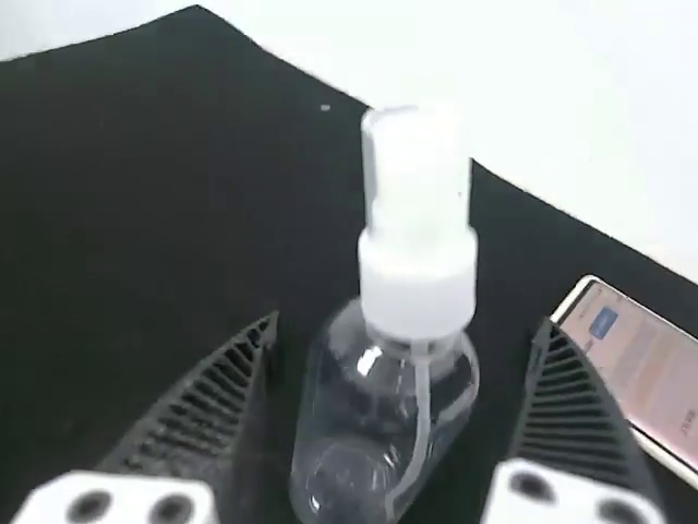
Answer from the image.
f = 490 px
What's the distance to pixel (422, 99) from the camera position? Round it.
Around 15 inches.
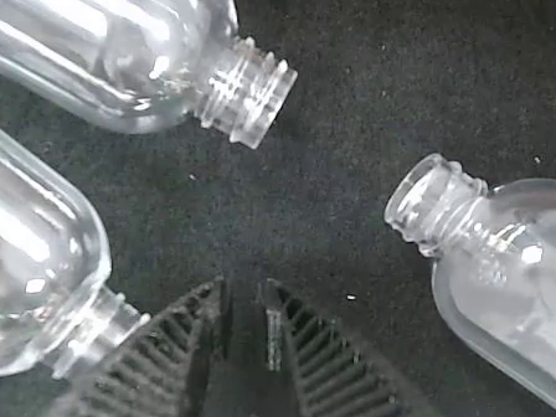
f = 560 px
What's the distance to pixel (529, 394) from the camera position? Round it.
Around 5 inches.
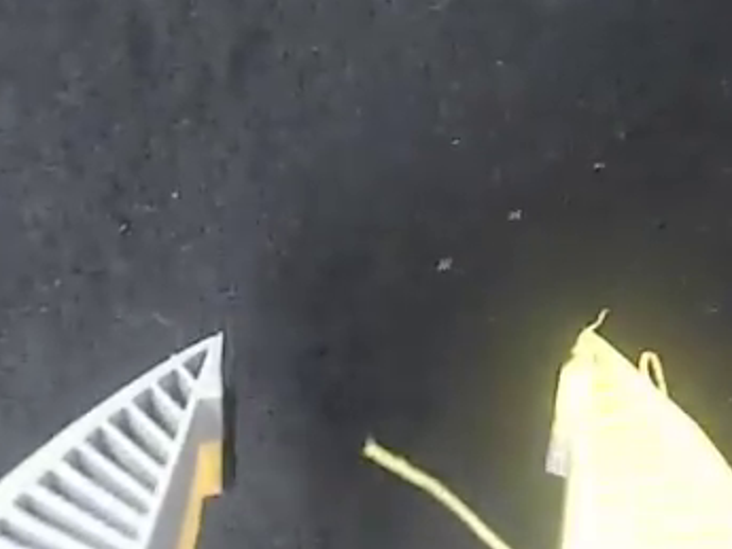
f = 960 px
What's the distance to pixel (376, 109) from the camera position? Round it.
Around 6 inches.
